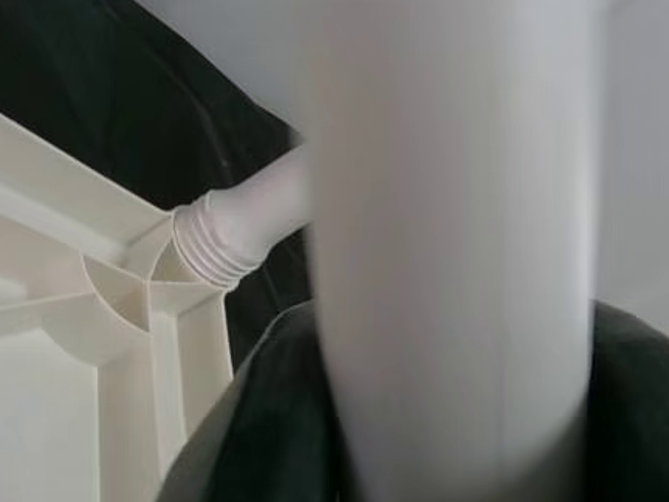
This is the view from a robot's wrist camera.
**Quick one: depth of point (600, 467)?**
62 mm

**Estimate the camera's range to point (288, 440).**
58 mm

**Can you tell how far point (508, 343) is from the camera?**
58 mm

**Checking: how far is point (356, 490) from my camera right now?**
68 mm

**How far do you reckon point (593, 335) is from point (383, 474)?**
28 mm

**If I'm looking through this camera, how far away is point (383, 474)?**
64 mm

